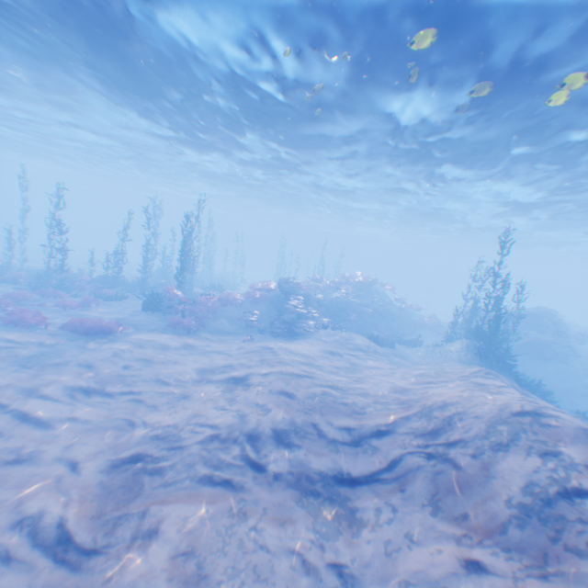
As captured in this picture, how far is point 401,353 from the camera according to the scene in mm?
19766

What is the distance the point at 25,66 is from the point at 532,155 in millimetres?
27193

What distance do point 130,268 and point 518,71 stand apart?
39.7m

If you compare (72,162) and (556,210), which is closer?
(556,210)

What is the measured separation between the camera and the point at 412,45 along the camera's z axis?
7.50m

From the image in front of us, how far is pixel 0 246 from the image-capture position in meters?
36.7

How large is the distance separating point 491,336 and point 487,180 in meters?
11.7

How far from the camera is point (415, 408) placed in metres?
8.44

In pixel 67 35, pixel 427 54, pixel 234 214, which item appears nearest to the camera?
pixel 427 54

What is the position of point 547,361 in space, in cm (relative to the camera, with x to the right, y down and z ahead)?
(1859, 496, 2159)

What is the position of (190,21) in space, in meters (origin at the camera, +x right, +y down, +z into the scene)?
(-3.56, -9.39, 10.13)

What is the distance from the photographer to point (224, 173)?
105 feet

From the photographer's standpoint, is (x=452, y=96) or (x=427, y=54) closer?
(x=427, y=54)

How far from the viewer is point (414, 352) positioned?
19.0 metres

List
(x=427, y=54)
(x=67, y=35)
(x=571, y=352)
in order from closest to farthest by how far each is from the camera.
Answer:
(x=427, y=54) → (x=67, y=35) → (x=571, y=352)

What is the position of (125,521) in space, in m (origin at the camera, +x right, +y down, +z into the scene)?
(-2.97, 4.01, 5.18)

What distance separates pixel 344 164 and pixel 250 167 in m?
10.00

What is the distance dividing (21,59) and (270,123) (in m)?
12.7

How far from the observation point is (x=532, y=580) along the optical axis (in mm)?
3824

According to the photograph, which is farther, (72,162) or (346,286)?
(72,162)

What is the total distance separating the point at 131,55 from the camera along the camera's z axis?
504 inches

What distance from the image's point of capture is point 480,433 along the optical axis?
6.16 metres

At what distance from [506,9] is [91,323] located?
62.1ft
